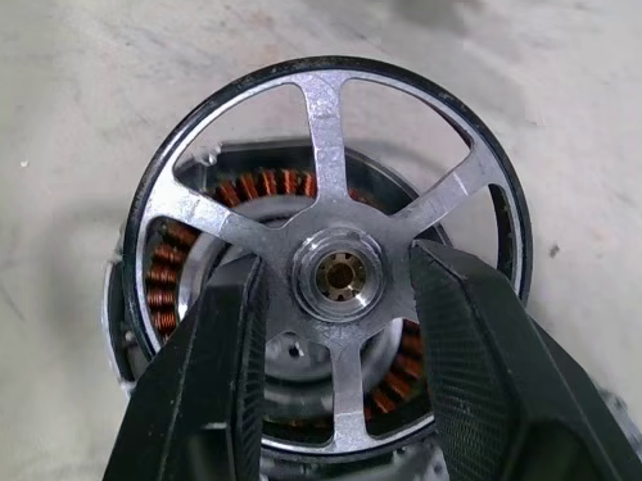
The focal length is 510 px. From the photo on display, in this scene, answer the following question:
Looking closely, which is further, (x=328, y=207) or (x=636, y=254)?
(x=636, y=254)

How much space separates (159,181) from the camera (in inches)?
3.91

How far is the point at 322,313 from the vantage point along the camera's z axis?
0.099 metres

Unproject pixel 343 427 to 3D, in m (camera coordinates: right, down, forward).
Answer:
(0.004, 0.037, 0.102)

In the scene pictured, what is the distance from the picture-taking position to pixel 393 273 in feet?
0.332

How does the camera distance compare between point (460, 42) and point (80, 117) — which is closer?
point (80, 117)

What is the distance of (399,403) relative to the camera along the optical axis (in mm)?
108

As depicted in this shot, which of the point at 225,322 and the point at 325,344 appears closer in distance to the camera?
the point at 225,322

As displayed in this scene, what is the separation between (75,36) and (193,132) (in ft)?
0.275

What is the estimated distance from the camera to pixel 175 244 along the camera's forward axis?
108 mm

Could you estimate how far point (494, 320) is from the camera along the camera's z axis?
0.230ft

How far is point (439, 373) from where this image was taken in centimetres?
8.2

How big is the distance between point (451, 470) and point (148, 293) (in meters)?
0.066

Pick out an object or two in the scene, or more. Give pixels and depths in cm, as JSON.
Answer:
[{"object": "spoked rotor", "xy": [331, 257], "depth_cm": 9.8}, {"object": "motor housing", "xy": [164, 286], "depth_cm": 10.7}]

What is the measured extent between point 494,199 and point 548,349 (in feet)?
0.177

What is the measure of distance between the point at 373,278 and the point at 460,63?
12.1cm

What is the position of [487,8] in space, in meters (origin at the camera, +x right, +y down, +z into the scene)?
(0.066, -0.093, 0.202)

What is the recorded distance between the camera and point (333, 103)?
10.1cm
